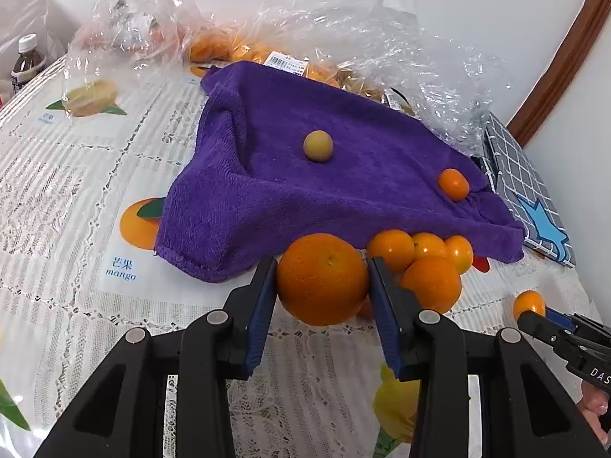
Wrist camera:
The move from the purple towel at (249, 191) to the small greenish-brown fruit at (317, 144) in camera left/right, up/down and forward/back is 0.03 m to the right, 0.04 m up and 0.09 m forward.
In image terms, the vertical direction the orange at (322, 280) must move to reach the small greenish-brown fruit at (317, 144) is up.
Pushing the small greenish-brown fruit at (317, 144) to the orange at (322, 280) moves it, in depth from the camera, closer
